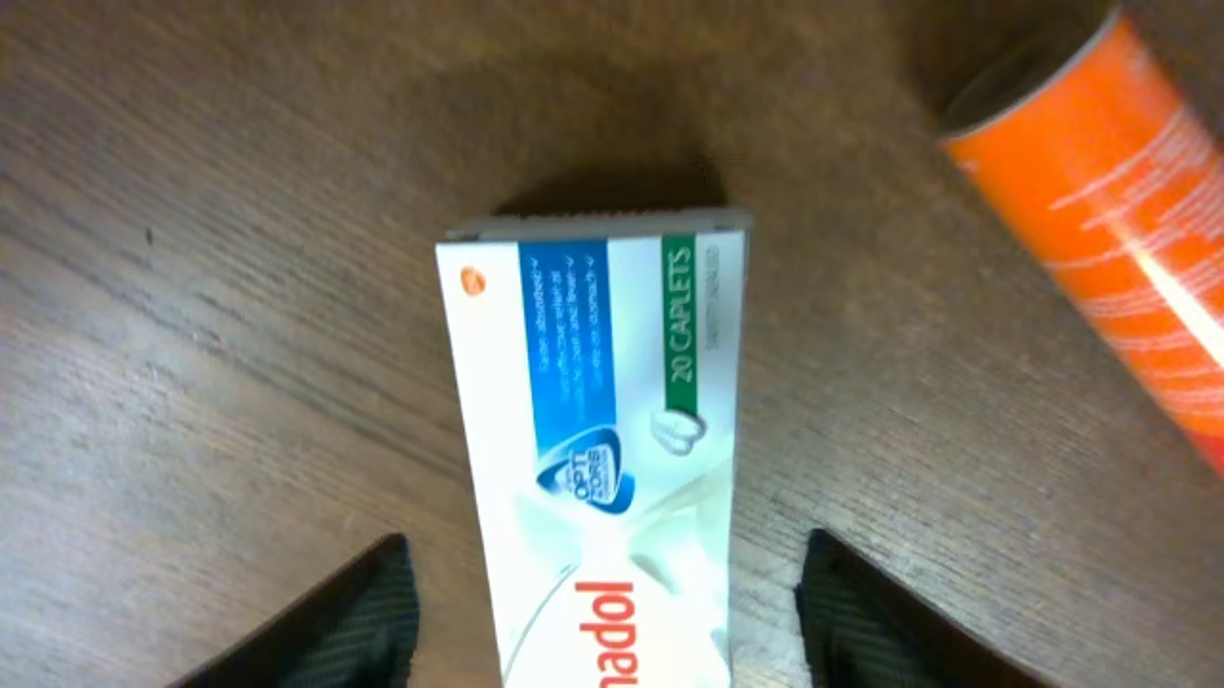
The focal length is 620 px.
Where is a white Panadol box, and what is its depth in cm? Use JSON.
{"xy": [593, 299], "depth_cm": 10.0}
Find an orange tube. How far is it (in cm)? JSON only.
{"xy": [1081, 144], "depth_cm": 9.2}
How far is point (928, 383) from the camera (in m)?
0.136
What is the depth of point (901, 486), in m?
0.145
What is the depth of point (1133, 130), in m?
0.091
